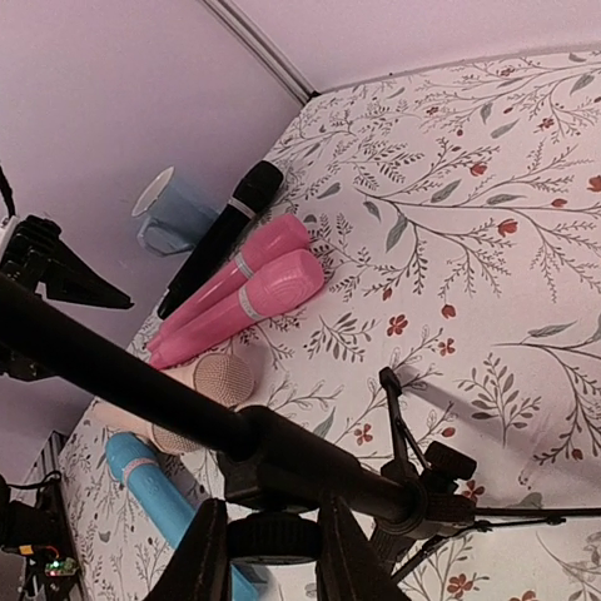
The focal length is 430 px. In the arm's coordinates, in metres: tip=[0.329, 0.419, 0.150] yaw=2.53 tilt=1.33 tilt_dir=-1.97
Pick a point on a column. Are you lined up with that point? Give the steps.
Column: at (54, 338)
Spot straight below the gripper: (465, 559)
Error right in the image ~ 0.009 m (measured parallel to the ground, though from here the point appears left of the landing spot)
Error up in the image ~ 0.010 m
Image right, in the arm's axes = (cos(yaw), sin(yaw)) = (cos(2.53), sin(2.53)) = (-0.819, 0.574)
Image up, in the arm's axes = (-sin(yaw), cos(yaw)) = (-0.574, -0.819)
Move = error right * image right + error up * image up = 0.009 * (-0.819, 0.574) + 0.010 * (-0.574, -0.819) = (-0.013, -0.003) m
Target = tip + move = (0.329, 0.419) + (-0.013, -0.003) = (0.316, 0.416) m
Distance to move = sqrt((-0.013)**2 + (-0.003)**2) = 0.013 m
Lined up (within 0.02 m)? 0.013 < 0.02, so yes
